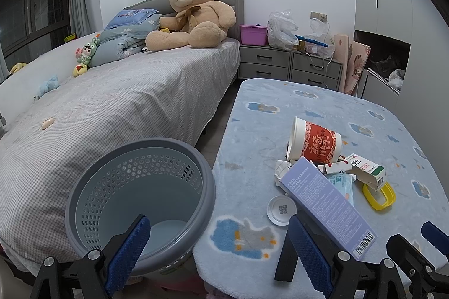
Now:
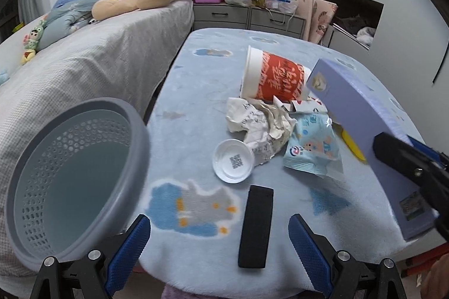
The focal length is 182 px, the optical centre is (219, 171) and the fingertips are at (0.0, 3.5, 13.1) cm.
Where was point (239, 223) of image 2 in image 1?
[277, 252]
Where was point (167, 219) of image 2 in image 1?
[227, 244]
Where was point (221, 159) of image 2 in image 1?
[272, 208]
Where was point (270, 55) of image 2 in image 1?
[311, 126]
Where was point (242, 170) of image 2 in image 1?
[287, 217]
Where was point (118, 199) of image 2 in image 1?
[192, 227]
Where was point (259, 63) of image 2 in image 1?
[303, 133]
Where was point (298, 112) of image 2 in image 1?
[328, 174]
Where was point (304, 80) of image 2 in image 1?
[336, 145]
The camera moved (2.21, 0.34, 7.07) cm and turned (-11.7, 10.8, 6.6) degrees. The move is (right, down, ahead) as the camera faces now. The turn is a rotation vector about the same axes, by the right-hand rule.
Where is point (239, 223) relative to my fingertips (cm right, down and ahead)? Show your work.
In image 1: (277, 252)
Lens distortion: too large to triangulate
Depth by eye ≈ 15.5 cm
Right of the camera ≈ 1.8 cm
Down from the camera ≈ 4.6 cm
From the fingertips = (right, down, depth) - fingertips = (1.8, 4.6, 15.5) - (0.0, 3.5, 13.1) = (1.8, 1.1, 2.4) cm
Between the fingers? no
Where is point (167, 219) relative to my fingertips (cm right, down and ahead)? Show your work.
In image 1: (227, 244)
Lens distortion: too large to triangulate
Depth by eye ≈ 15.3 cm
Right of the camera ≈ -4.5 cm
Down from the camera ≈ 4.2 cm
From the fingertips = (right, down, depth) - fingertips = (-4.5, 4.2, 15.3) - (0.0, 3.5, 13.1) = (-4.5, 0.7, 2.2) cm
Between the fingers? no
